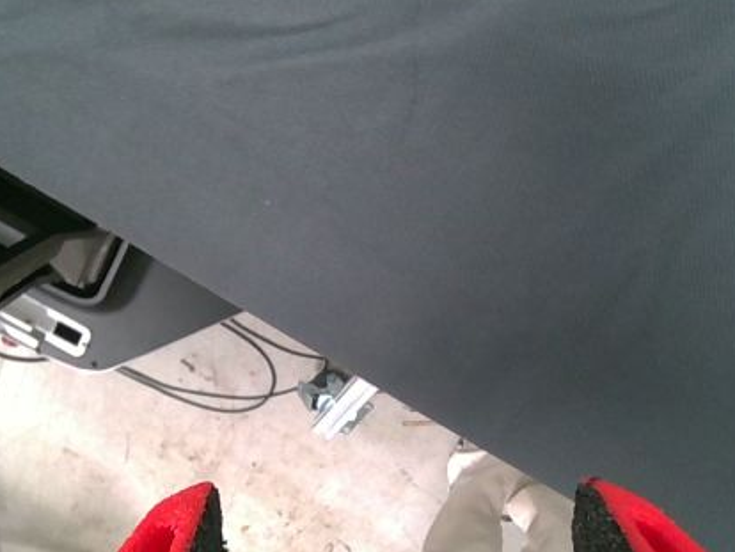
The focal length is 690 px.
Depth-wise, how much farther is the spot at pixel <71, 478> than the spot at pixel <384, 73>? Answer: Around 156.8cm, I think.
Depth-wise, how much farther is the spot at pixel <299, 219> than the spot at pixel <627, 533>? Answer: Around 12.8cm, I think.
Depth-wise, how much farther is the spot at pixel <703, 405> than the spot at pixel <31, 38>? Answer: Around 3.1cm, I think.
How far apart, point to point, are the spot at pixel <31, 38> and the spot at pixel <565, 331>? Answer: Looks like 17.5cm.
